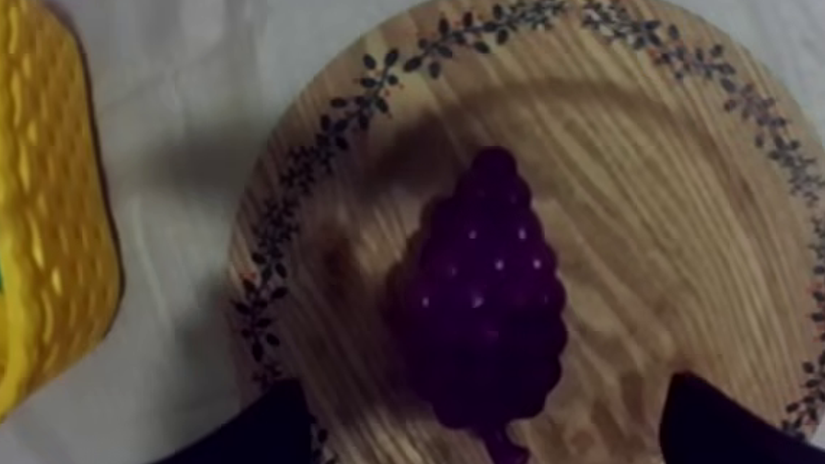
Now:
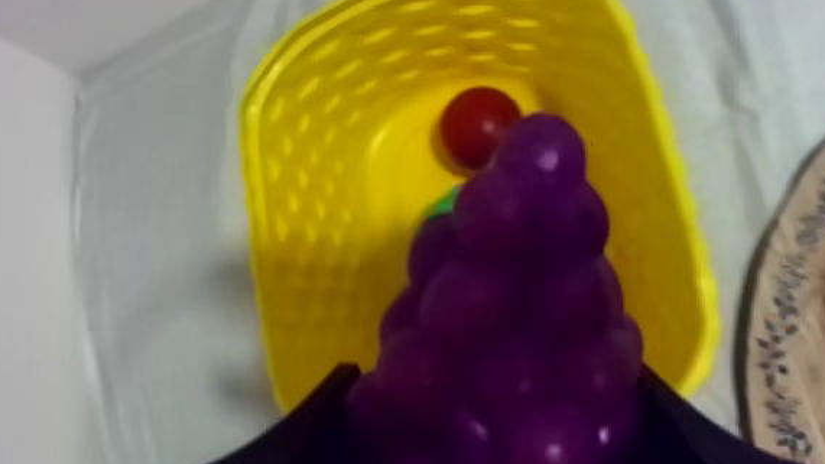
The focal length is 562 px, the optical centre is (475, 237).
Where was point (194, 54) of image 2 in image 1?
out of view
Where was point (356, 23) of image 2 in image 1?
out of view
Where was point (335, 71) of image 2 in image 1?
out of view
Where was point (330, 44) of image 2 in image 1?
out of view
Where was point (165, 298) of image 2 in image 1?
out of view
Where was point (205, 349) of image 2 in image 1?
out of view
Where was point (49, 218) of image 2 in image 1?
out of view
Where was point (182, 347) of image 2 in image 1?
out of view
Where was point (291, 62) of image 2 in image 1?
out of view
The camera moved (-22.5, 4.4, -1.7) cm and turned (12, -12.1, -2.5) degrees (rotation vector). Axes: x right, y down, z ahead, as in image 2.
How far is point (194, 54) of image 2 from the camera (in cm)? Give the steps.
In image 1: out of view, so can't triangulate
Estimated depth ≈ 41.4 cm
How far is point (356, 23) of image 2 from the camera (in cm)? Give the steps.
In image 1: out of view, so can't triangulate
Estimated depth ≈ 27.6 cm
